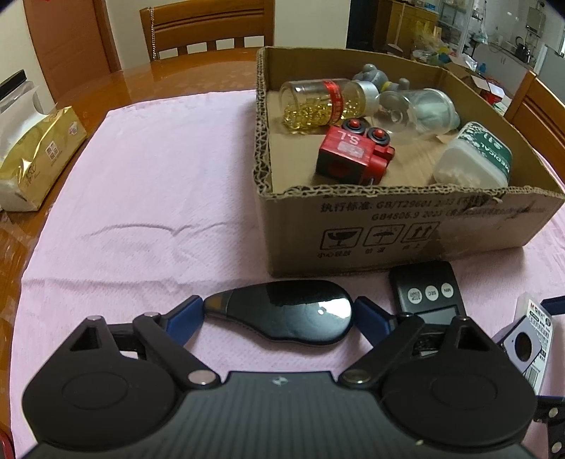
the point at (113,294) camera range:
15.3 centimeters
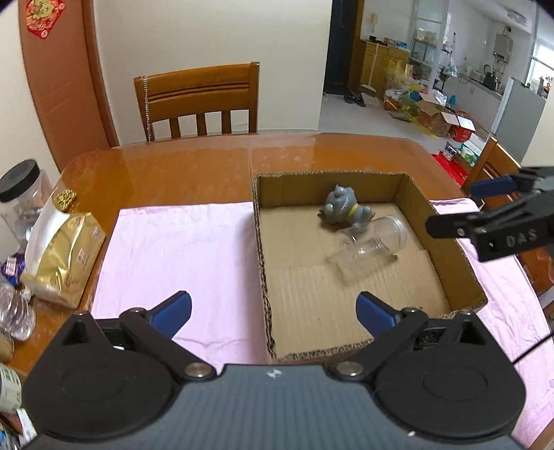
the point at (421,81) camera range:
294.5 centimeters
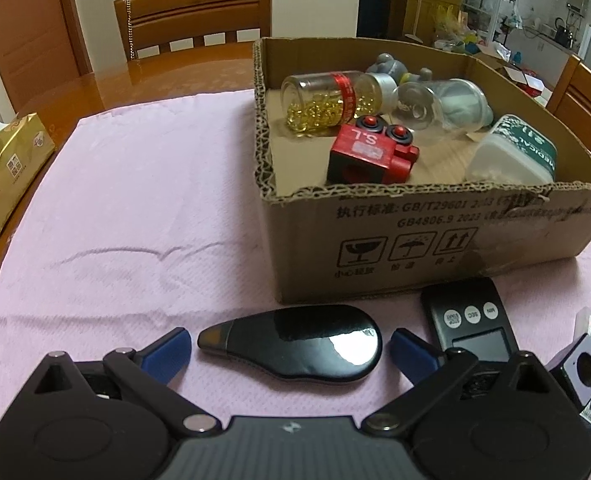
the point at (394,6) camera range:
274.7 centimeters
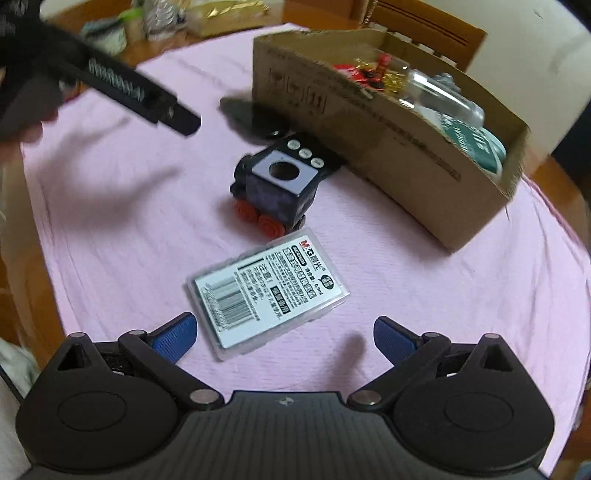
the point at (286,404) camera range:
5.5 centimeters
